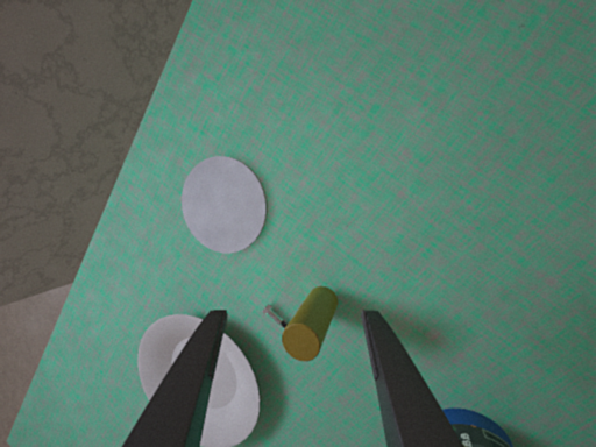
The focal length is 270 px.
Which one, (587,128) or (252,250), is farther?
(252,250)

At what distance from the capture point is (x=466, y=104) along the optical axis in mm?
181

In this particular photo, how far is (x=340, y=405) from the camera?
247 mm

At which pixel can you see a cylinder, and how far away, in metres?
[310,325], 0.173 metres

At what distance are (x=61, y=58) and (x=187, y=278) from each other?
42.2 centimetres

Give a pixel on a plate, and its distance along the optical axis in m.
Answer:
(227, 387), 0.280 m

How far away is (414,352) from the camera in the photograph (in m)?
0.218

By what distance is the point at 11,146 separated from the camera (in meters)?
0.435

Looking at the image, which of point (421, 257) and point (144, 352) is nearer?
point (421, 257)

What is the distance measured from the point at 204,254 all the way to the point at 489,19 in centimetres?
28.6

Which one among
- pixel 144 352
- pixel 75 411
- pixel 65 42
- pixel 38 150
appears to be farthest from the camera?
pixel 38 150

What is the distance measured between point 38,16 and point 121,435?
57.6 cm

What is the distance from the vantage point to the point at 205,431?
0.287m

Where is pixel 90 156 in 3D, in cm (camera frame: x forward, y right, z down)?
(55.6, -43.0, -13.9)

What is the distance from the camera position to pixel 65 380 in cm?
37.7

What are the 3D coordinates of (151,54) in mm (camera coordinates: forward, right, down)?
(522, -284, -329)

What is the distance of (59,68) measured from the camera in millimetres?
421

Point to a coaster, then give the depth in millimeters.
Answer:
(224, 204), 248 millimeters

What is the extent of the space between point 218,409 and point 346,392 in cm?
14.5

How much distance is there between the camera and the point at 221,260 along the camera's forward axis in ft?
0.863

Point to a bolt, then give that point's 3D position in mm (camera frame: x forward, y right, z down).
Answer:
[274, 316], at (246, -22, 85)
